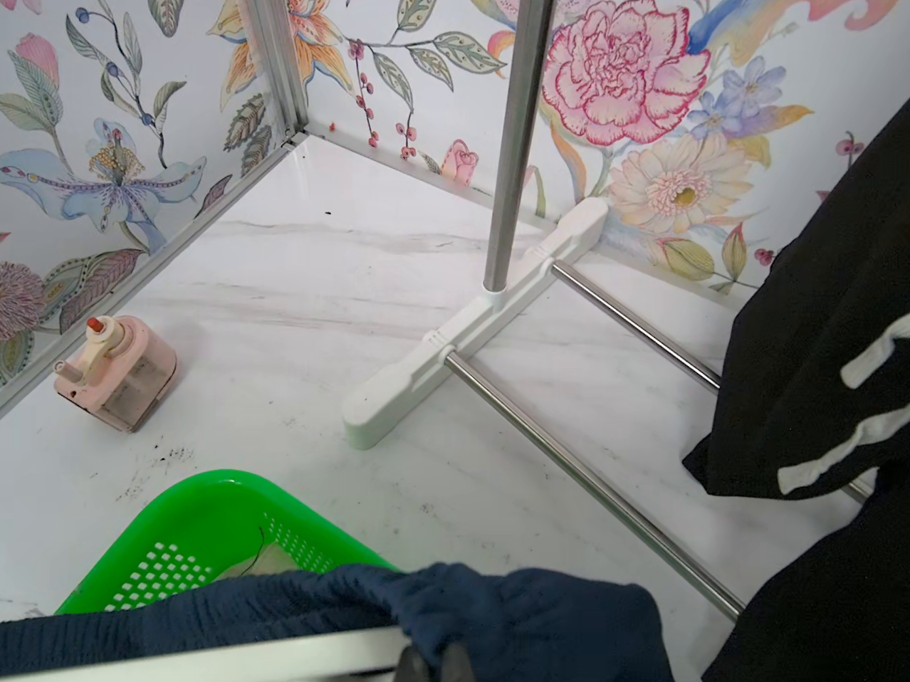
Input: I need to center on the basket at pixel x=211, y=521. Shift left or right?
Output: Left.
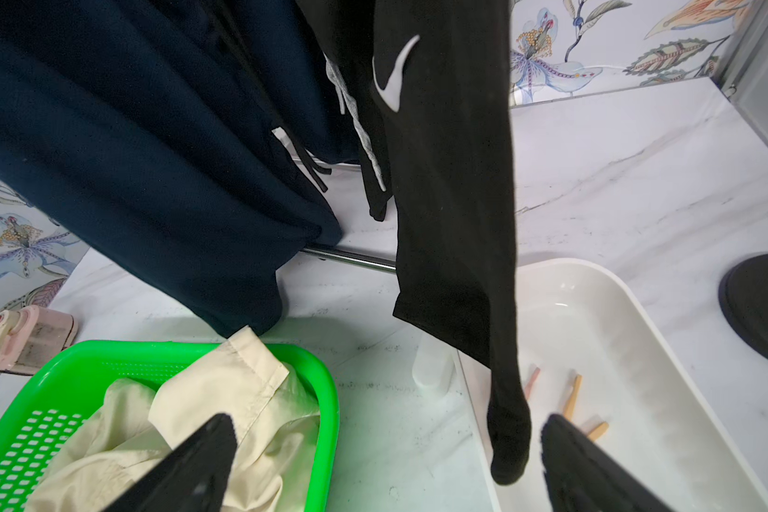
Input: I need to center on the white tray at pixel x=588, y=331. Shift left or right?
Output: Right.
